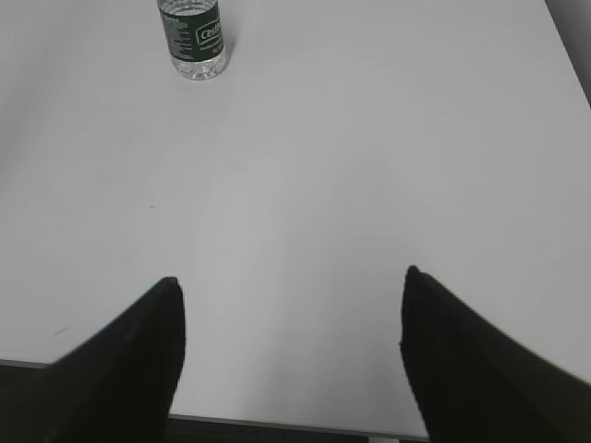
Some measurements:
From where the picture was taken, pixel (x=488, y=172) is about 43.9 centimetres away.
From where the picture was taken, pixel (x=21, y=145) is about 44.7 centimetres away.
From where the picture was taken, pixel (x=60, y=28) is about 55.7 centimetres away.
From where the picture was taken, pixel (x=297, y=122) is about 47.4 centimetres away.
